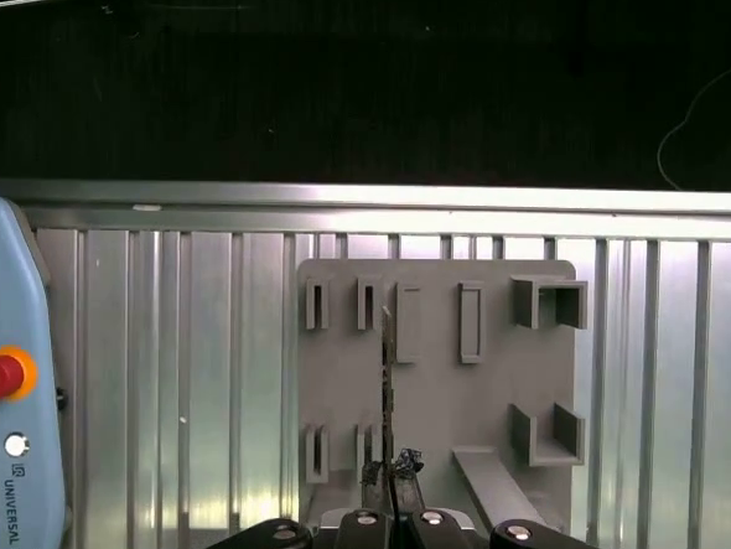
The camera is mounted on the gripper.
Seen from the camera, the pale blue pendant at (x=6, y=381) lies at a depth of 0.308 metres.
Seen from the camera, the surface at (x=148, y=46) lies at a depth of 1.104 metres.
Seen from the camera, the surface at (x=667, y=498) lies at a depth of 0.378 metres.
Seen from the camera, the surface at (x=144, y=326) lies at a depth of 0.368 metres.
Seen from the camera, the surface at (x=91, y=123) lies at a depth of 1.109 metres.
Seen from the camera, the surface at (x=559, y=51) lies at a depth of 1.133 metres.
